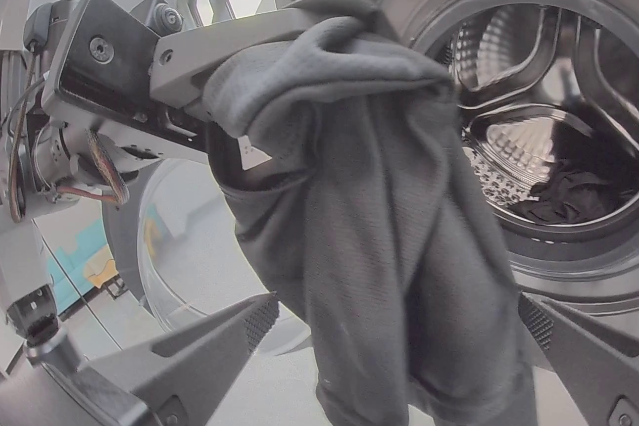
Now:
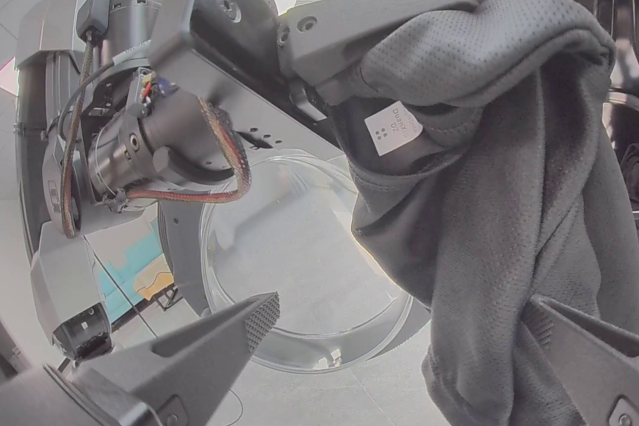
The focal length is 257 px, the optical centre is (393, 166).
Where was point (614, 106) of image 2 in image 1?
[555, 122]
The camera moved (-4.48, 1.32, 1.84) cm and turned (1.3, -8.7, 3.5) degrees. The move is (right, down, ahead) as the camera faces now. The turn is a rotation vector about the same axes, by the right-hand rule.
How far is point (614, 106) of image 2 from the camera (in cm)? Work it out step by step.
Match in image 1: (555, 122)
Lens distortion: too large to triangulate
Depth ≈ 39.3 cm
